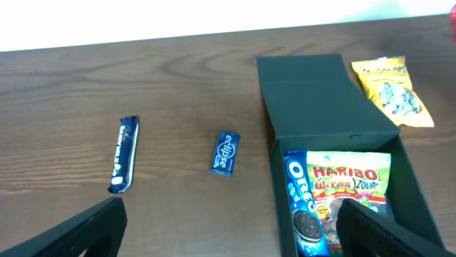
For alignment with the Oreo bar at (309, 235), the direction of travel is right.
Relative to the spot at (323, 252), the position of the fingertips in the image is higher.
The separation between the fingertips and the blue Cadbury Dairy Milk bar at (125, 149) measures 37.0 cm.
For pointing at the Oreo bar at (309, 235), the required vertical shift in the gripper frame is down.
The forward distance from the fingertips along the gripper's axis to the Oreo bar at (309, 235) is 15.4 cm.
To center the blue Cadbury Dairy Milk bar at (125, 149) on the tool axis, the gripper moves 18.7 cm to the left and 14.4 cm down.
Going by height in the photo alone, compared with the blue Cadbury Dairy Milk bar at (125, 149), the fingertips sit lower.
